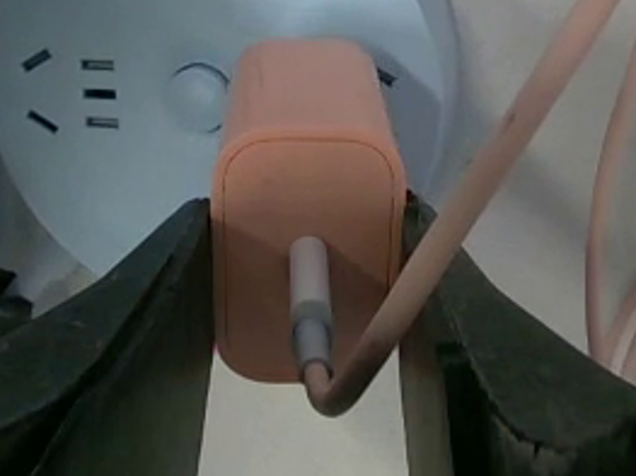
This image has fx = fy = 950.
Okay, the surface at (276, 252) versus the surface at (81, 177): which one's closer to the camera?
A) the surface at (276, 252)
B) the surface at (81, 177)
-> A
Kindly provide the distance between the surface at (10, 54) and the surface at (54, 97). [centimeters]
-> 1.3 cm
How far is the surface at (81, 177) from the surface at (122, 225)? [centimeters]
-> 1.4 cm
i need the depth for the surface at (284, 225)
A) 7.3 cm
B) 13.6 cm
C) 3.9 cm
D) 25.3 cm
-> B
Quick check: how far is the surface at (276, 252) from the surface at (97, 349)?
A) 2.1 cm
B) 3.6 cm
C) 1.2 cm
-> B
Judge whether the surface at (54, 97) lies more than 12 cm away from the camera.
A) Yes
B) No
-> A
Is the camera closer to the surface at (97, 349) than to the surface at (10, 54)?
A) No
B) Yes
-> B
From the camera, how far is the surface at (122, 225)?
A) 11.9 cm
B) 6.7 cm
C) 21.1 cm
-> C
